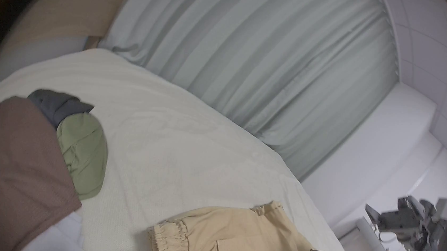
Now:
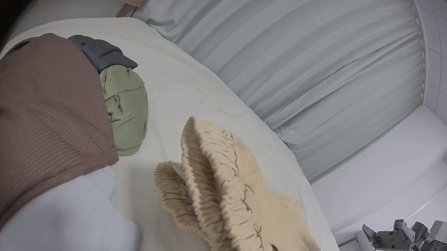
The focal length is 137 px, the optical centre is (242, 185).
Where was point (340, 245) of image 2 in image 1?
[341, 237]
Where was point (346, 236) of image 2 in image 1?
[347, 226]
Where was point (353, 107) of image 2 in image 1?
[330, 98]
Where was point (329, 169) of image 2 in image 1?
[318, 163]
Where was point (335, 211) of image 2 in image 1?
[332, 203]
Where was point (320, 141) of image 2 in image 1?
[303, 137]
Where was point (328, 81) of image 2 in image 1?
[300, 77]
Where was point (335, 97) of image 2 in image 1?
[310, 91]
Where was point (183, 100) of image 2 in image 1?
[145, 128]
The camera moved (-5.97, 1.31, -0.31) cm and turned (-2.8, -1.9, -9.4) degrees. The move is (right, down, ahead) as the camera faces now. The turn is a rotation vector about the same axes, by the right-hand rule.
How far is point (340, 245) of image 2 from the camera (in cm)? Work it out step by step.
In image 1: (341, 237)
Lens distortion: too large to triangulate
Depth by eye ≈ 191.8 cm
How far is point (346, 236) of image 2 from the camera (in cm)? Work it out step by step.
In image 1: (347, 226)
Lens distortion: too large to triangulate
Depth by eye ≈ 183.7 cm
